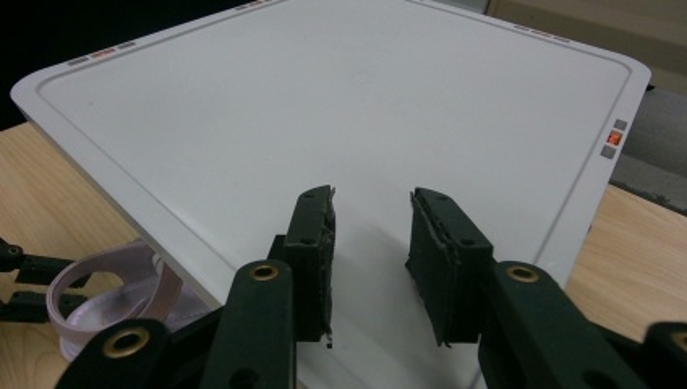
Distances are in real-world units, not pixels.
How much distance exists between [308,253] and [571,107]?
0.535ft

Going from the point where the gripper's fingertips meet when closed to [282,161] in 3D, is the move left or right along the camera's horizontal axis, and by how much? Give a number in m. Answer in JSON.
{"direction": "left", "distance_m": 0.032}

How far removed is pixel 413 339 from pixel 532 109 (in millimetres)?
138

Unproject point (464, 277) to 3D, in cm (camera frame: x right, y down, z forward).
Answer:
(2.3, 1.6, 6.8)

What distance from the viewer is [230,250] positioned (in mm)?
107

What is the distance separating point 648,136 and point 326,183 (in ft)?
6.146

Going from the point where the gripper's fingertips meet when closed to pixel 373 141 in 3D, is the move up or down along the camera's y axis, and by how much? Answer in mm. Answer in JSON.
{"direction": "up", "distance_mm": 28}

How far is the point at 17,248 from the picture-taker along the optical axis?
0.241m

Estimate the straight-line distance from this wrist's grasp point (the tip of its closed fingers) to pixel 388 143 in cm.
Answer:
4.5

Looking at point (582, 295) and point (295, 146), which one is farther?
point (582, 295)

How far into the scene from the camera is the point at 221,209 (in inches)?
4.67

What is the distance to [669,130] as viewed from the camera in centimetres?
149.8

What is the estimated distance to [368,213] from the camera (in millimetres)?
102

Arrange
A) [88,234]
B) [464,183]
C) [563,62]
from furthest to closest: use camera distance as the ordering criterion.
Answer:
[88,234] → [563,62] → [464,183]

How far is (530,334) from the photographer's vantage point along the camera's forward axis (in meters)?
0.052

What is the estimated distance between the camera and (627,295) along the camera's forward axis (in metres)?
0.292

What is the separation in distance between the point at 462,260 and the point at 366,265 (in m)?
0.029

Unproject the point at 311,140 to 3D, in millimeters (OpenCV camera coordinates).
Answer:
(-13, -22, 147)

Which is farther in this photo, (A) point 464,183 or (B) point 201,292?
(A) point 464,183

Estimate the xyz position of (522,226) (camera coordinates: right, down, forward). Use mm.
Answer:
(60, 11, 117)

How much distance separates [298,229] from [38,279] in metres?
0.269

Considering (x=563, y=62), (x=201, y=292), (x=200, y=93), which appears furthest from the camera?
(x=563, y=62)

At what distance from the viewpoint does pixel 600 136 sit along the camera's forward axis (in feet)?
0.497

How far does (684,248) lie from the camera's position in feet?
1.080

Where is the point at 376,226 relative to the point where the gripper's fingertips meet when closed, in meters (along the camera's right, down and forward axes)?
(0.001, 0.002, -0.013)

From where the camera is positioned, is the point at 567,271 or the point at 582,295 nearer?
the point at 567,271

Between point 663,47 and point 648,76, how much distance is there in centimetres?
125.7
